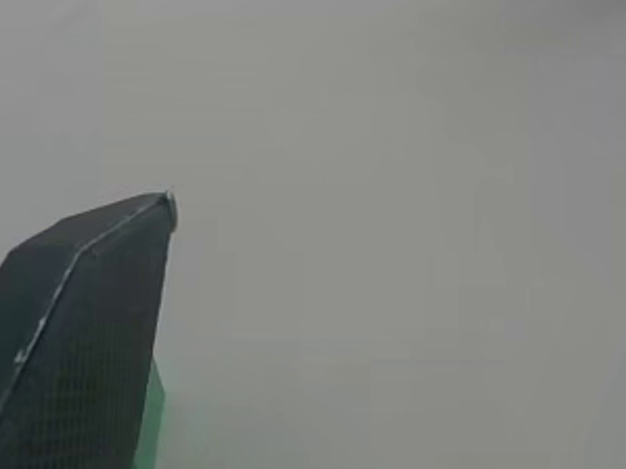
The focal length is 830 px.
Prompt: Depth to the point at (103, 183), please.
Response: 10.4 inches

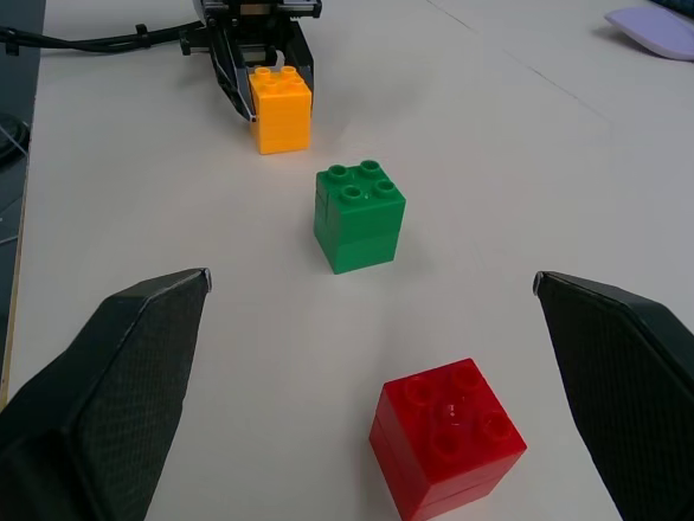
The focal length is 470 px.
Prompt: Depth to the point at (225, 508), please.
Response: 5.5 inches

